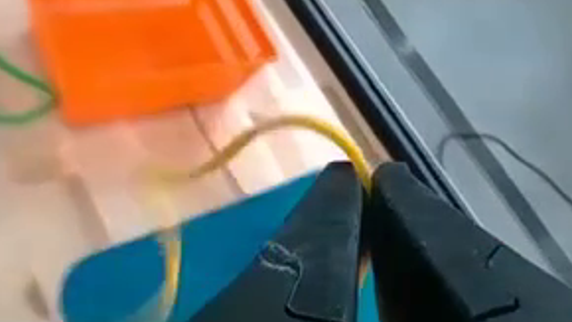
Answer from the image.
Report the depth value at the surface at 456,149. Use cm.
184.3 centimetres

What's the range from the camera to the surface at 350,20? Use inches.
77.3 inches

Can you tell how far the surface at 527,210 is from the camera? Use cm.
181.2 centimetres

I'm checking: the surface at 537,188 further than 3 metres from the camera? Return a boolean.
False

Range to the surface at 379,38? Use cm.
197.1 centimetres

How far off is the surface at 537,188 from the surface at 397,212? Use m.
1.931 metres

